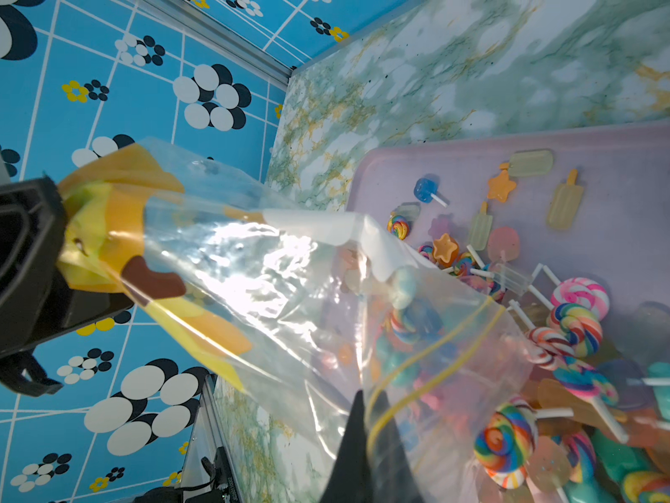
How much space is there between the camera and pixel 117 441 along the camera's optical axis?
0.700 m

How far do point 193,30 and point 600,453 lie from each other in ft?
2.597

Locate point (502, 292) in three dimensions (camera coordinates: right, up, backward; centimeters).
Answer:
(11.8, -2.6, -18.6)

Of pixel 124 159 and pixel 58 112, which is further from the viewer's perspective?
pixel 58 112

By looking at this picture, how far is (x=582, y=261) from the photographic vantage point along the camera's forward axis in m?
0.155

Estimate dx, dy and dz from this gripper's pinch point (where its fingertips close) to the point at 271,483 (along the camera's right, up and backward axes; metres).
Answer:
(-0.098, -0.259, -0.321)

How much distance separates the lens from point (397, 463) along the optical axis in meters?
0.062

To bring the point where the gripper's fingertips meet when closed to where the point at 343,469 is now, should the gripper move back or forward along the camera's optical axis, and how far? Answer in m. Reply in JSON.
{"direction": "back", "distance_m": 0.033}

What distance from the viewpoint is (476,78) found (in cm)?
23.6

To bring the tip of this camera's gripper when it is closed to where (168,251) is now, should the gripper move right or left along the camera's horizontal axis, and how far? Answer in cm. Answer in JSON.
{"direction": "left", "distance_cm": 7.3}

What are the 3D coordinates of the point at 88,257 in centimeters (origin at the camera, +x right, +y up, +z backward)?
(-9.4, -0.2, -11.7)

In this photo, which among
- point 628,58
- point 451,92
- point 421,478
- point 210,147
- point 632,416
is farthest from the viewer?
point 210,147

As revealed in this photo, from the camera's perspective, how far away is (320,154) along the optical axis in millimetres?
447

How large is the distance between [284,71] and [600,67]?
2.102 feet

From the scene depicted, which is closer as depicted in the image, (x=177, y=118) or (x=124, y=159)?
(x=124, y=159)

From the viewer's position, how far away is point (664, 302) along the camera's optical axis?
12.6 cm

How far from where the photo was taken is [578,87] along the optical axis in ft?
0.562

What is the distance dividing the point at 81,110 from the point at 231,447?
0.625 m

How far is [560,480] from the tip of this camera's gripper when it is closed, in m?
0.106

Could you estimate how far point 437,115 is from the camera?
0.871 ft

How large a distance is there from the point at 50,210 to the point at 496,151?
0.256 meters

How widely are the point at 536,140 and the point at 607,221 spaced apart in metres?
0.068

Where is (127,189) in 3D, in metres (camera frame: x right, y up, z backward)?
(-0.081, 0.023, -0.118)

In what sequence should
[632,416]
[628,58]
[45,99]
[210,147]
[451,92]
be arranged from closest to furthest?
[632,416], [628,58], [451,92], [45,99], [210,147]

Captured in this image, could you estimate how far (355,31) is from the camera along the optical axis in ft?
1.506

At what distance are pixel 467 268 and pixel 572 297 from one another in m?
0.064

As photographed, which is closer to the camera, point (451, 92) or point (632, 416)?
point (632, 416)
